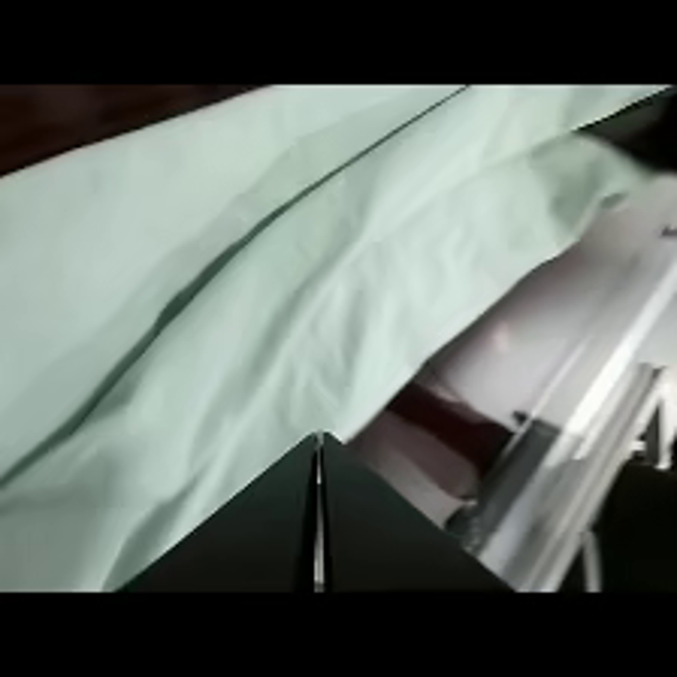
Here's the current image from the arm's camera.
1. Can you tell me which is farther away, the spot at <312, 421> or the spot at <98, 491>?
The spot at <312, 421>.
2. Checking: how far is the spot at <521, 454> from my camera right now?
0.569 meters.
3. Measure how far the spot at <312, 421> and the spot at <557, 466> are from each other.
0.352 meters.
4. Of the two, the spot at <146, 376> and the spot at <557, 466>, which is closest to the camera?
The spot at <146, 376>.
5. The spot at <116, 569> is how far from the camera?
0.272 meters.
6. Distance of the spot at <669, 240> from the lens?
0.751 meters.
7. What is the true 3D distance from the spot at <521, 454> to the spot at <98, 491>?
0.393 meters.
